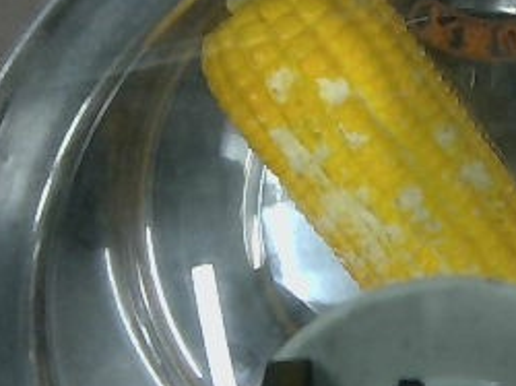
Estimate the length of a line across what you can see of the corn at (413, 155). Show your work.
True size ≈ 4.7 cm
Edge pixels: (315, 228), (470, 114)
Apparent size = √((470 − 315)² + (228 − 114)²) = 192 px
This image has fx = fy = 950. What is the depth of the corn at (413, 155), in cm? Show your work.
Distance from the camera = focal length × true size ÷ apparent size = 950 × 4.7 ÷ 192 = 23.3 cm
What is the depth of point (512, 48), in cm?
26.7
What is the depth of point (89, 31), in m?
0.217
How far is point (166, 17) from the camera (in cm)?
22.2
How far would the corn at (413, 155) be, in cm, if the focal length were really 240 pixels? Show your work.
Distance from the camera = focal length × true size ÷ apparent size = 240 × 4.7 ÷ 192 = 5.9 cm
